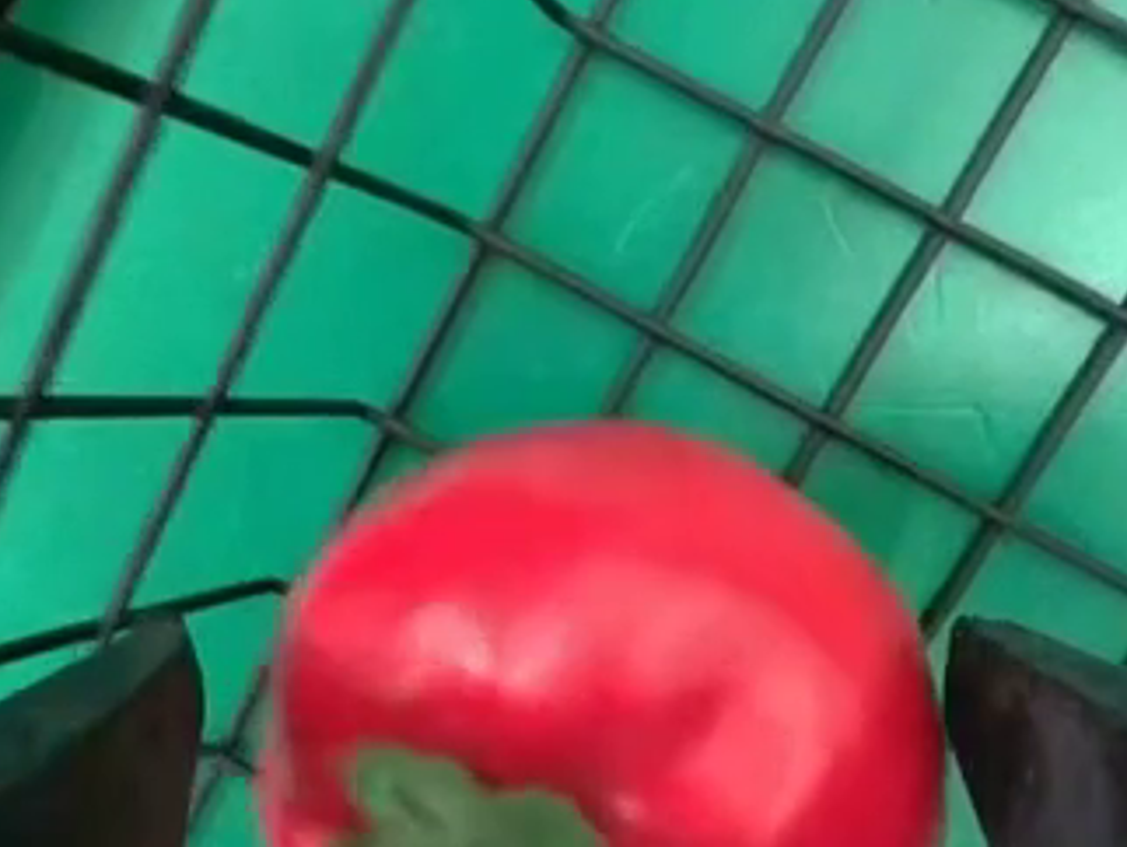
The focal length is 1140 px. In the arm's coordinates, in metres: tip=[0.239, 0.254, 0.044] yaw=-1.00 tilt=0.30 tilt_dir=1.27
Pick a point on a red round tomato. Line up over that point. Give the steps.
Red round tomato: at (596, 740)
Spot straight below the gripper: (584, 663)
Offset right in the image ≈ 0.004 m
Offset up in the image ≈ 0.002 m
Image right, in the arm's axes = (cos(yaw), sin(yaw)) = (cos(-1.00), sin(-1.00)) = (0.540, -0.841)
Image up, in the arm's axes = (-sin(yaw), cos(yaw)) = (0.841, 0.540)
Move = offset right × image right + offset up × image up = 0.004 × (0.540, -0.841) + 0.002 × (0.841, 0.540) = (0.004, -0.002) m
Goal = tip + move = (0.239, 0.254) + (0.004, -0.002) = (0.243, 0.252) m
Distance to move = √(0.004² + (-0.002)²) = 0.004 m
Lined up to begin with (within 0.02 m)? 0.004 < 0.02, so yes
